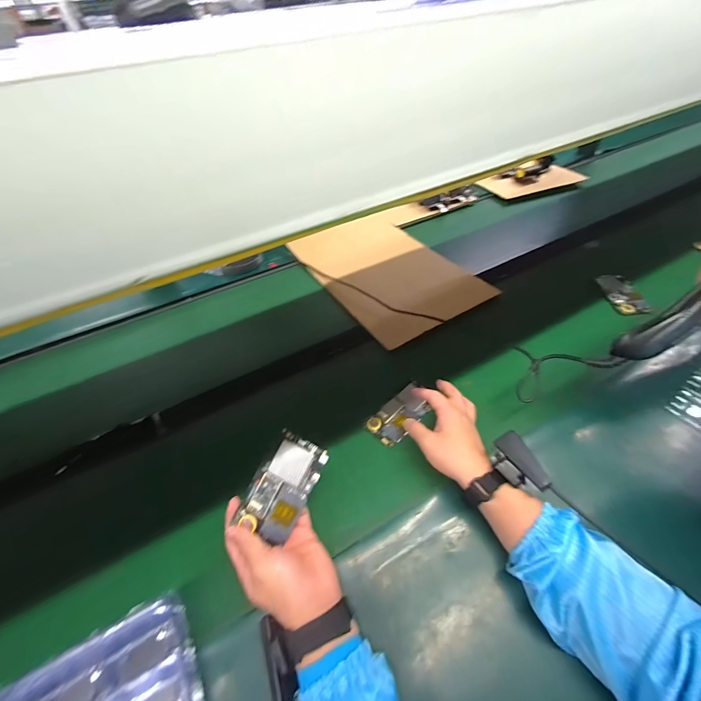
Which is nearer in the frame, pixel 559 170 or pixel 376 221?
pixel 376 221

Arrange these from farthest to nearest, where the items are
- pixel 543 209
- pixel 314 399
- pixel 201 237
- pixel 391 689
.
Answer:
pixel 543 209 > pixel 314 399 > pixel 201 237 > pixel 391 689

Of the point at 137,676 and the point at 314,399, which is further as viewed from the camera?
the point at 314,399

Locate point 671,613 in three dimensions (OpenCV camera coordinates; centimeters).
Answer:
(28.3, 23.2, 29.6)

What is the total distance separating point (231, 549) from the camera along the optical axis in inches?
14.47

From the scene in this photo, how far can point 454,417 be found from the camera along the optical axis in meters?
0.452

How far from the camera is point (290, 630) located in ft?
1.030

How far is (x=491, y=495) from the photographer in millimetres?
388

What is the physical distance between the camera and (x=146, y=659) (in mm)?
339

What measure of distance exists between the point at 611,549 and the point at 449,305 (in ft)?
1.395

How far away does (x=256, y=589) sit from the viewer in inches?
13.12

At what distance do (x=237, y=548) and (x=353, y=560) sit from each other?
0.449 feet

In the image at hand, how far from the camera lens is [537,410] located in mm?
568

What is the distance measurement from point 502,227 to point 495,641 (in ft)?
3.055

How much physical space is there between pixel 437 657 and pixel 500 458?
0.220 metres

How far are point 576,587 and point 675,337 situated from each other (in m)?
0.301

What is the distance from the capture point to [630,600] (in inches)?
12.09

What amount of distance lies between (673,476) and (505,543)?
29.0cm

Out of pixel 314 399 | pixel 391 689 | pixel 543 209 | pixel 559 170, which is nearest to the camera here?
pixel 391 689

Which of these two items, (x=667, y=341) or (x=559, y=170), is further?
(x=559, y=170)

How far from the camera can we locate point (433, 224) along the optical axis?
1029 mm

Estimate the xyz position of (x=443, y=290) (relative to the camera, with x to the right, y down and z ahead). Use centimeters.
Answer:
(18.8, -12.1, 67.5)

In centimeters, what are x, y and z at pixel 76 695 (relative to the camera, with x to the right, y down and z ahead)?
(-26.8, 33.7, 32.8)
